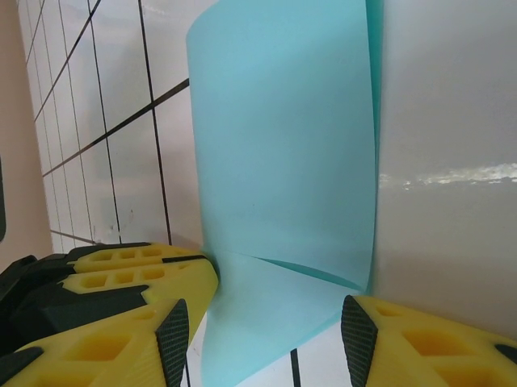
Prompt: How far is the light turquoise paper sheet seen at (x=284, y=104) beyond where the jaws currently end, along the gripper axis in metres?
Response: 0.049

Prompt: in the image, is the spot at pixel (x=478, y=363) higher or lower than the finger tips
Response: lower

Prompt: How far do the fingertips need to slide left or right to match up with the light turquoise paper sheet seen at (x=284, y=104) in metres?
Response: 0.007 right

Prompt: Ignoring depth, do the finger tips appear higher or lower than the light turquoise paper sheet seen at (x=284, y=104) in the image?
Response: lower

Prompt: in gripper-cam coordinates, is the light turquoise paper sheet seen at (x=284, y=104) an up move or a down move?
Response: up

